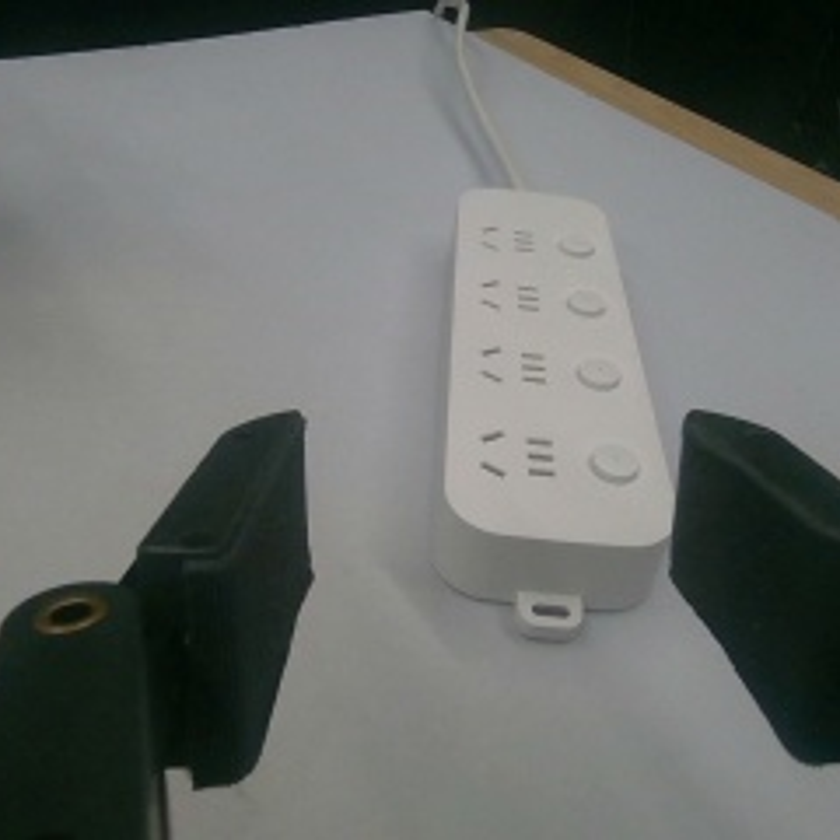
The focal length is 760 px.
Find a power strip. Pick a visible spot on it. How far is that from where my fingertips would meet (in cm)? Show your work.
Where the fingertips would meet: pixel (472, 463), depth ≈ 11.2 cm
Power strip: pixel (547, 397), depth ≈ 24.5 cm
Ahead = object depth - fingertip depth = 24.5 - 11.2 = 13.3 cm
Right of the fingertips ≈ 3.5 cm
Down from the fingertips ≈ -1.4 cm
Total distance = √(ahead² + right² + down²) = √(13.3² + 3.5² + (-1.4)²) = 13.8 cm
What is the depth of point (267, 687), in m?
0.080
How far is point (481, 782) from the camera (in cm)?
18.5
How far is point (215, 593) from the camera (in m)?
0.068
